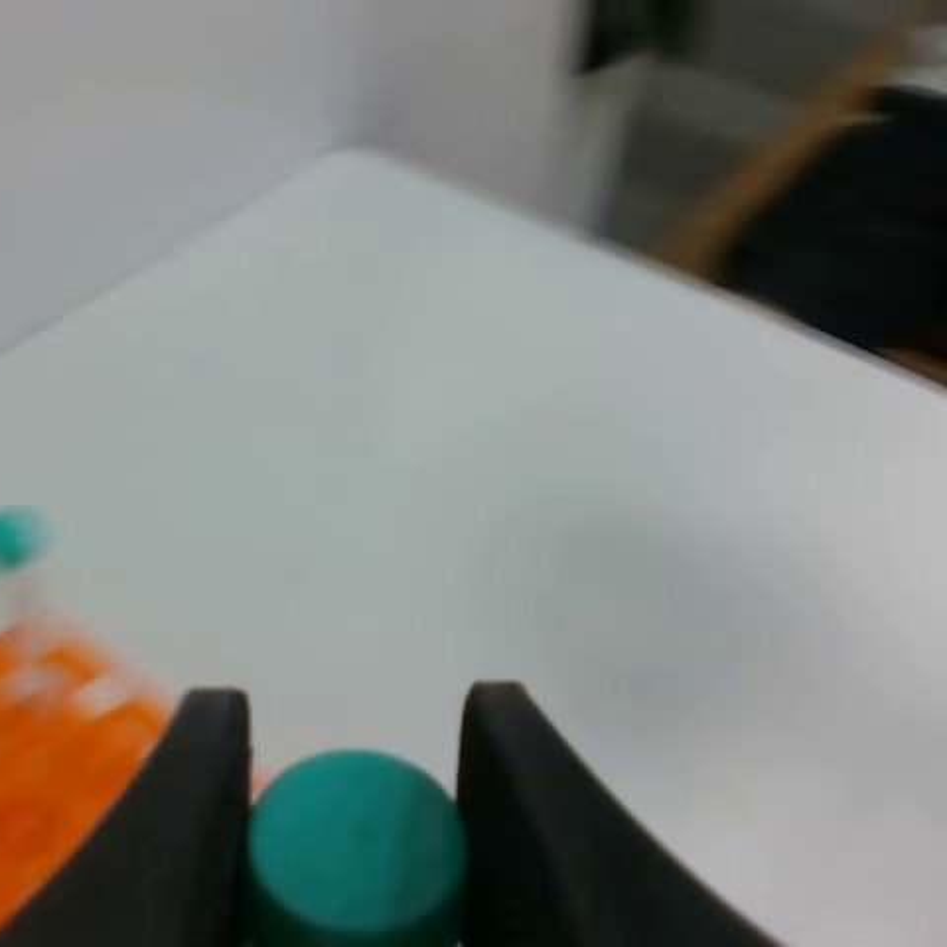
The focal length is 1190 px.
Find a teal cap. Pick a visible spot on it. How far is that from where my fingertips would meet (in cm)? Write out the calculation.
Where the fingertips would meet: pixel (359, 771), depth ~ 12.4 cm
Teal cap: pixel (358, 837), depth ~ 11.1 cm
Forward = object depth - fingertip depth = 11.1 - 12.4 = -1.3 cm
Right of the fingertips ~ -0.1 cm
Down from the fingertips ~ 0.3 cm
Distance = sqrt(forward**2 + right**2 + down**2) = sqrt((-1.3)**2 + (-0.1)**2 + 0.3**2) = 1.3 cm
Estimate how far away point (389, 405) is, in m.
0.63
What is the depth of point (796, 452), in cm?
61.8
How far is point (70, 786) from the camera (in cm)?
41.1
